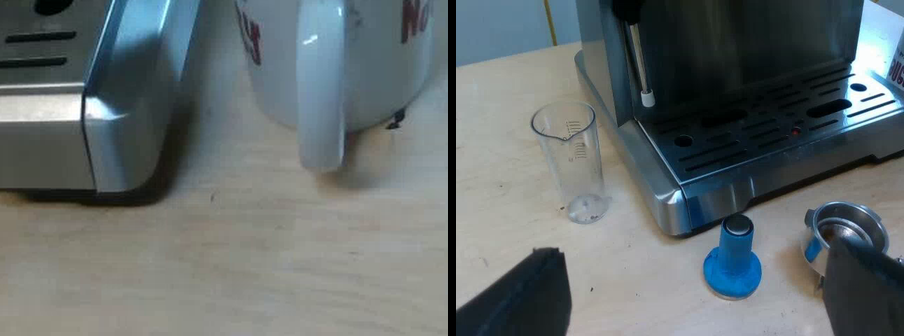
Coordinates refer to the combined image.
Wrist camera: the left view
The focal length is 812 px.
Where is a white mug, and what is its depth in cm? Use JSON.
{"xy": [339, 20], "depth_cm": 28.6}
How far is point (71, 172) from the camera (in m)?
0.35
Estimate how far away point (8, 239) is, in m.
0.38
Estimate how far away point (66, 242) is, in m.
0.37
